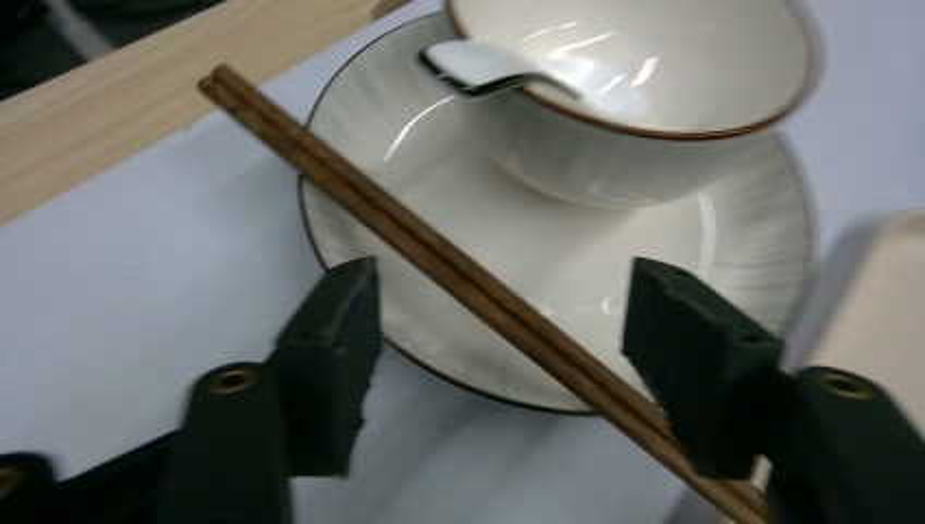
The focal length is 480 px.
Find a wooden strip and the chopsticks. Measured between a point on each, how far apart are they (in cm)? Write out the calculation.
Wooden strip: at (131, 99), depth ≈ 23.0 cm
Chopsticks: at (437, 254), depth ≈ 14.3 cm
Offset in the image plane ≈ 17.2 cm
Depth offset = 23.0 − 14.3 = 8.7 cm
Total distance = √(offset in the image plane² + depth offset²) = √(17.2² + 8.7²) = 19.3 cm
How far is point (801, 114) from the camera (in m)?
0.239
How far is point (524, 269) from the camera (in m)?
0.179
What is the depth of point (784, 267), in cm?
16.0
